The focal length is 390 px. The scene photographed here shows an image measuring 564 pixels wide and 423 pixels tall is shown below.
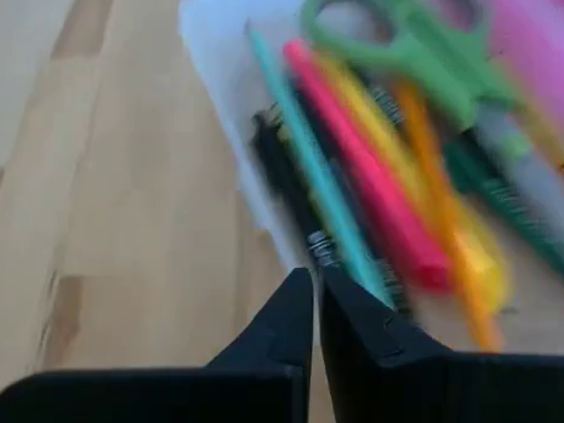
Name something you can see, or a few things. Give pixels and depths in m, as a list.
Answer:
- teal pencil [309, 167]: 0.164 m
- pink-red pen [364, 167]: 0.158 m

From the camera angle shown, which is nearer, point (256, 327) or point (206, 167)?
point (256, 327)

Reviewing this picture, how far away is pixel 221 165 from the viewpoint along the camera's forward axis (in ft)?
0.619

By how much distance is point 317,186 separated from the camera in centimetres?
16.0

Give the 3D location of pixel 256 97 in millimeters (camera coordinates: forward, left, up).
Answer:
(199, 13, 57)

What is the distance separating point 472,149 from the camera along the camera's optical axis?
16.8cm

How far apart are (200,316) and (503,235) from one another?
0.128 m

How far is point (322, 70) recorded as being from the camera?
0.181 m

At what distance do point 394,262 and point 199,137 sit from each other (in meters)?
0.111

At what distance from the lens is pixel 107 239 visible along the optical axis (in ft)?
0.590

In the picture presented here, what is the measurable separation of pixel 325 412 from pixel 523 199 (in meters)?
0.114

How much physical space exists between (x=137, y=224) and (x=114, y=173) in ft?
0.105

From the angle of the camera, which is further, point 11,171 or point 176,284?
point 11,171

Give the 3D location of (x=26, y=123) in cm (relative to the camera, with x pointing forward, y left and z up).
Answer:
(21.2, 14.1, 4.9)

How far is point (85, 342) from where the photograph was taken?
16.2cm

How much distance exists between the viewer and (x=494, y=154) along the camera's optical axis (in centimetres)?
16.6

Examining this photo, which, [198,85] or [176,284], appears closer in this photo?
[176,284]

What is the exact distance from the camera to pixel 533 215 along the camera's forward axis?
158mm
